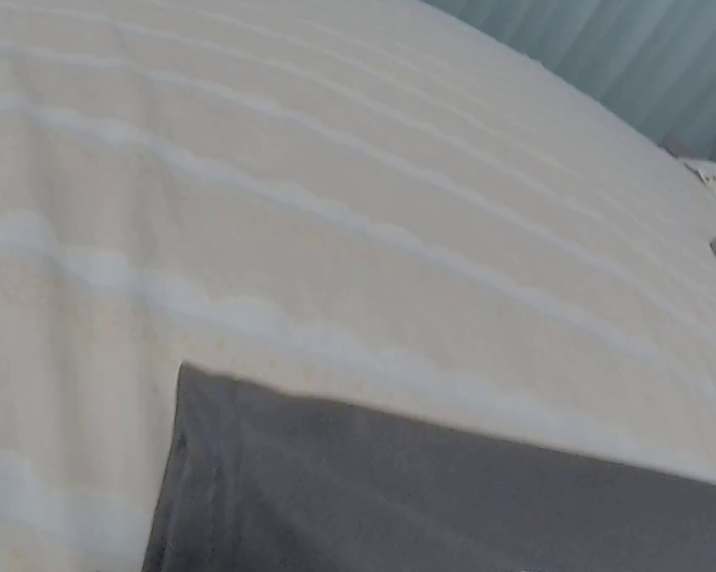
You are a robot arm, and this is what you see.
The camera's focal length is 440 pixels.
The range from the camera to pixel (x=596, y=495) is 0.146 m.
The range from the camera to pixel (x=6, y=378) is 0.093 m.
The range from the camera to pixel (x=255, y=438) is 0.109 m.
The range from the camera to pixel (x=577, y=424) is 0.176 m.
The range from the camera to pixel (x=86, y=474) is 0.088 m.
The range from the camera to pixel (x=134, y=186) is 0.163 m.
